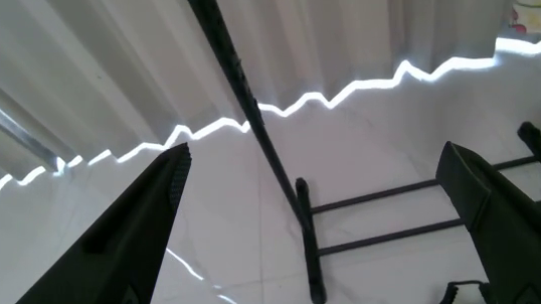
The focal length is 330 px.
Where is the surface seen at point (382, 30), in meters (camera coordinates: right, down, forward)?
(0.378, -0.408, 1.092)

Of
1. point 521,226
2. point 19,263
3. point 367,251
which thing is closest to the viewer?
point 521,226

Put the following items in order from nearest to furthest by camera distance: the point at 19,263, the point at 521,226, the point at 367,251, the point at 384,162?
the point at 521,226 → the point at 367,251 → the point at 384,162 → the point at 19,263

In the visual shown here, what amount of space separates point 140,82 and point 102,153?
1.399 ft

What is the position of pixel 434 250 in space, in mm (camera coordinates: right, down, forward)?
(423, 253, 808)

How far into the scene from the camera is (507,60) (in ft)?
3.712

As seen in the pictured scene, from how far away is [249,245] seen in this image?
0.970m

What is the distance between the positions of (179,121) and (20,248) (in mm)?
756

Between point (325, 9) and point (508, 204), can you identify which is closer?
point (508, 204)

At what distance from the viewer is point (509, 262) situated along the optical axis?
15.0cm

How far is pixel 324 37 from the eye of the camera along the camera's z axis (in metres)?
1.114

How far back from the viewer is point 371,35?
1.115 m

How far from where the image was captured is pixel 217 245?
1.004m

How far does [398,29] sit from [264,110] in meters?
0.565

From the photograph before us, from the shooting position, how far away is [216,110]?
131.1 cm

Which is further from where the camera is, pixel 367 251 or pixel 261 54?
pixel 261 54

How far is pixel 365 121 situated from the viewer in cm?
115.6

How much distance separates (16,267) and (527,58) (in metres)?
1.973

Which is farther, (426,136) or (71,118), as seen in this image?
(71,118)

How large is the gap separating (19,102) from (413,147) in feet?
4.625

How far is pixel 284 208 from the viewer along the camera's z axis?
1.013 meters

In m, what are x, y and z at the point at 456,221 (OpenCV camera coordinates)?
(0.491, 0.185, 0.830)

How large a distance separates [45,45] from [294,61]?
0.814 meters
